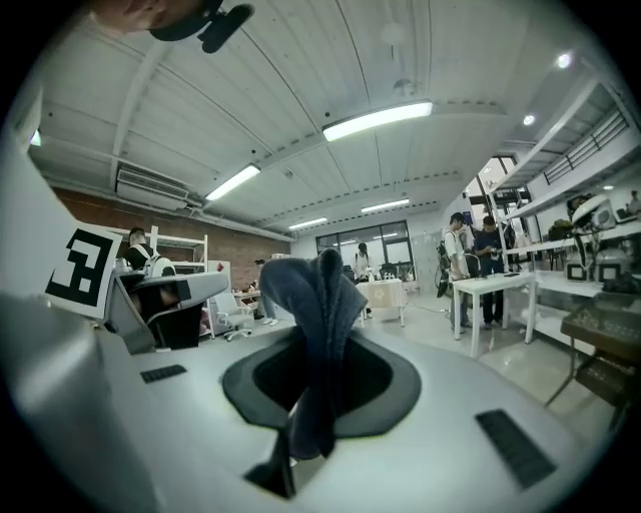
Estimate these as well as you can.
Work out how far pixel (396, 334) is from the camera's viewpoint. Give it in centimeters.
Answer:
206.9 cm.
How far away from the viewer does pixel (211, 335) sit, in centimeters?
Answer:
About 224.1 cm.
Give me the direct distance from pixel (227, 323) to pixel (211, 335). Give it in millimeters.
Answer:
approx 573 mm
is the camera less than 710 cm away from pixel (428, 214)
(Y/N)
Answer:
Y
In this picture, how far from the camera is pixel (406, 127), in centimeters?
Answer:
Roughly 160.7 cm.
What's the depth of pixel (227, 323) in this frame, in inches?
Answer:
About 86.5 in.
